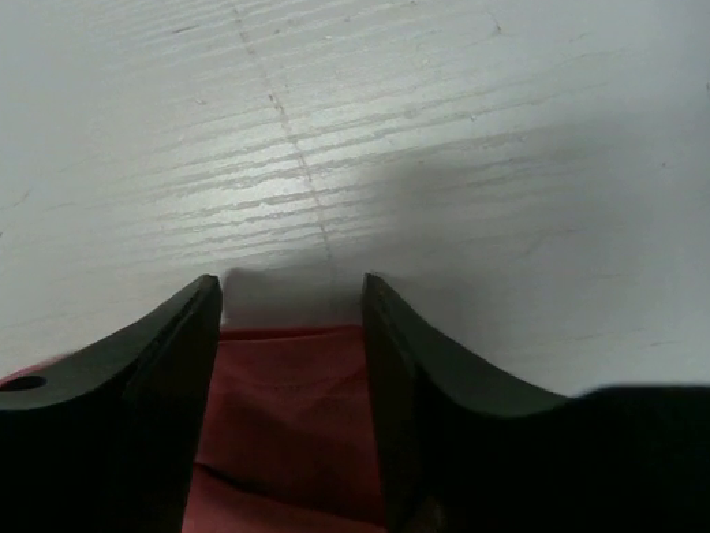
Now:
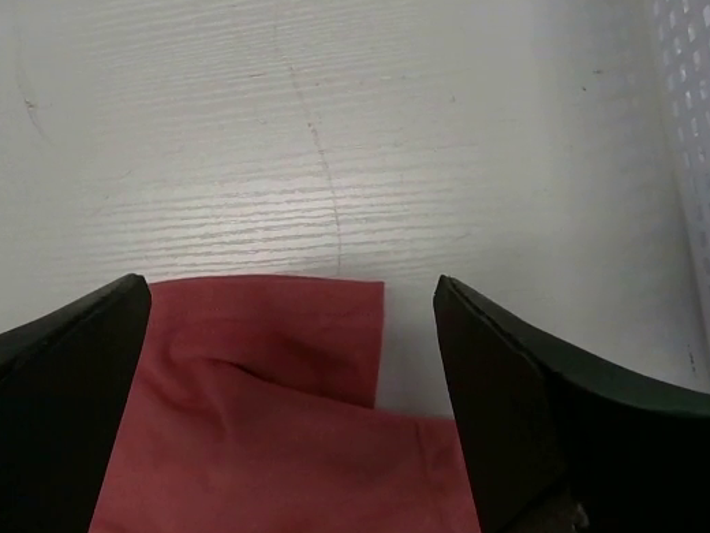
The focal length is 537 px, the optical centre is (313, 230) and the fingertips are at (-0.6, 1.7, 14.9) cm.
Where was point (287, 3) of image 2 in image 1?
out of view
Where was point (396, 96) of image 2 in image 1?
[404, 35]
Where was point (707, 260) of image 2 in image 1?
out of view
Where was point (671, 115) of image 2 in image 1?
out of view
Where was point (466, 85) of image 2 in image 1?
[521, 1]
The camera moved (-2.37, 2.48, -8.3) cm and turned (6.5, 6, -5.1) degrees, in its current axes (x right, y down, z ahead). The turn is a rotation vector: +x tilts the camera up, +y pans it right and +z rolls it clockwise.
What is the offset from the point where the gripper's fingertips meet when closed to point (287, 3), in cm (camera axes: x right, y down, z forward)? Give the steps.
Same point in image 1: out of view, so can't triangulate
Depth by eye ≈ 24.0 cm
Right of the camera = (x - centre x) * depth / focal length = (287 - 313) * 24.0 / 537 = -1.2 cm
Down from the camera = (y - centre y) * depth / focal length = (3 - 230) * 24.0 / 537 = -10.1 cm
Offset = (right, down, depth) - fingertips = (-1.2, -10.1, 24.0) - (-0.6, 1.7, 14.9) = (-0.6, -11.8, 9.1) cm
Between the fingers? no
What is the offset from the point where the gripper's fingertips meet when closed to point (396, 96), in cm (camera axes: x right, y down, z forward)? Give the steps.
Same point in image 1: (404, 35)
Lens distortion: small
Without the rotation = (404, 35) rotated by (-6.5, -6, 5.1) degrees = (358, 109)
Parallax in x = 358 - 396 = -38 px
Pixels from centre = 358 - 313 = 45 px
Depth = (focal length * move right - pixels from centre * move ahead) / parallax = (537 * (-2.37) - 45 * (-8.3)) / (-38) = (-1272.69 - (-373.5)) / (-38) = -899.19 / (-38) = 23.7 cm
Right of the camera = (x - centre x) * depth / focal length = (396 - 313) * 23.7 / 537 = 3.7 cm
Down from the camera = (y - centre y) * depth / focal length = (96 - 230) * 23.7 / 537 = -5.9 cm
Offset = (right, down, depth) - fingertips = (3.7, -5.9, 23.7) - (-0.6, 1.7, 14.9) = (4.3, -7.6, 8.8) cm
Between the fingers? no
